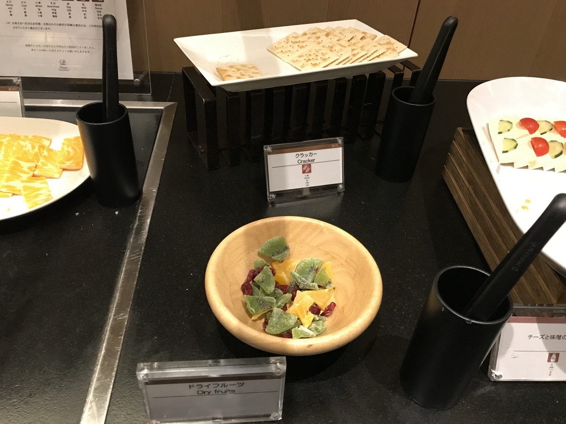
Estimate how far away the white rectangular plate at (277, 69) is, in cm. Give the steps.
Edges: (200, 72), (409, 49)
Actual size ≈ 27.8 cm
Size in pixels = √((409 − 200)² + (72 − 49)²) = 210 px
Focal length ≈ 460 px
Depth = focal length × actual size / size in pixels = 460 × 27.8 / 210 = 60.9 cm
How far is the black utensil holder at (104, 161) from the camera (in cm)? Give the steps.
Edges: (99, 101), (120, 206)
Actual size ≈ 12.0 cm
Size in pixels = √((120 − 99)² + (206 − 101)²) = 107 px
Depth = focal length × actual size / size in pixels = 460 × 12.0 / 107 = 51.6 cm
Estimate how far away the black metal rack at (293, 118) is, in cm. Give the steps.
Edges: (182, 83), (406, 83)
Actual size ≈ 31.3 cm
Size in pixels = 406 − 182 = 224 px
Depth = focal length × actual size / size in pixels = 460 × 31.3 / 224 = 64.3 cm
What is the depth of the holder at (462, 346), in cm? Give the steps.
Edges: (487, 273), (411, 398)
Actual size ≈ 10.8 cm
Size in pixels = √((487 − 411)² + (398 − 273)²) = 146 px
Depth = focal length × actual size / size in pixels = 460 × 10.8 / 146 = 34.0 cm
